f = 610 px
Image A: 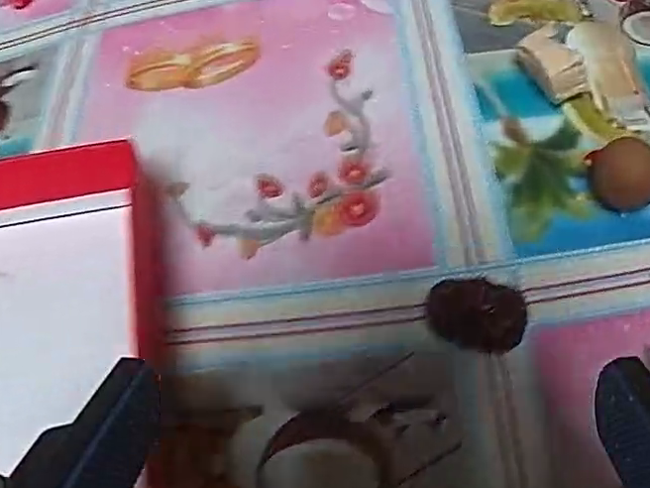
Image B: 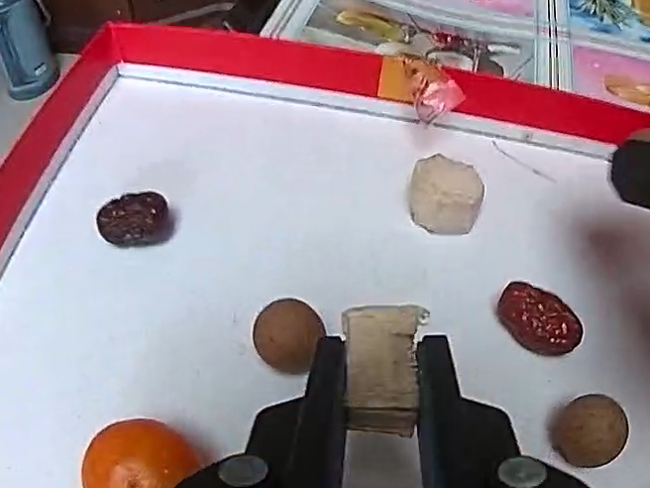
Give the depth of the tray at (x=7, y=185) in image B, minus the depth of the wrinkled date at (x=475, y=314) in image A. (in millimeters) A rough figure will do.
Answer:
41 mm
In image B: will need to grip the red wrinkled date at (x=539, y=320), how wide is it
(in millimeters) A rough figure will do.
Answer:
20 mm
